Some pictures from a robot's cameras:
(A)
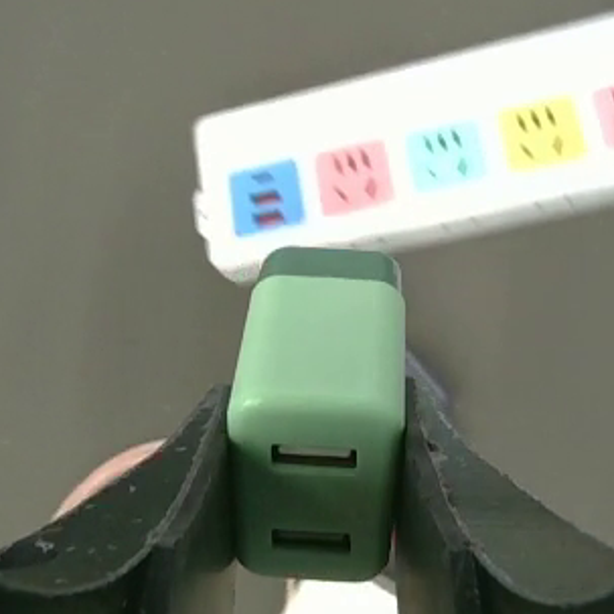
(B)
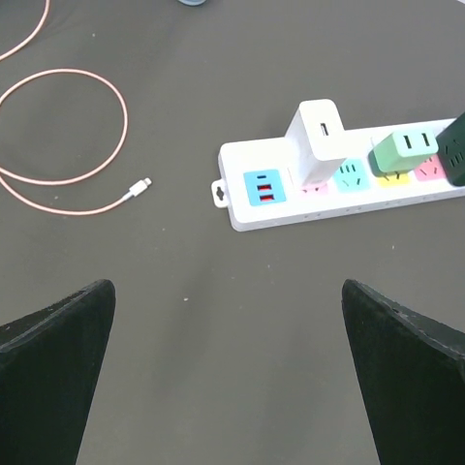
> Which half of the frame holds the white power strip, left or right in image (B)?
right
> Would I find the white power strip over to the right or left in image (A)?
right
